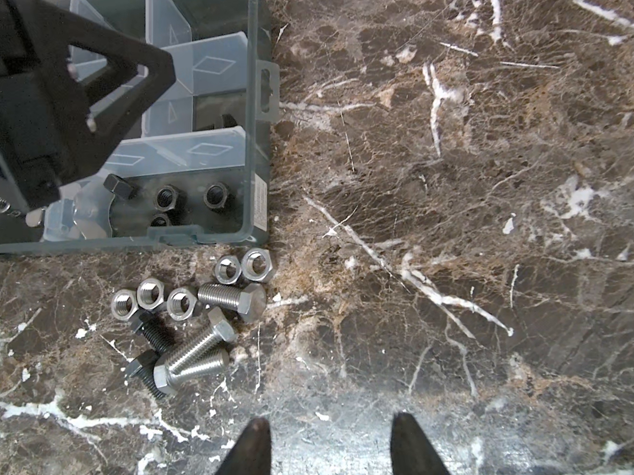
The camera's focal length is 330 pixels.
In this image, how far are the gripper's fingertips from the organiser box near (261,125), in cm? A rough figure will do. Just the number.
21
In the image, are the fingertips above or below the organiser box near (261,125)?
below
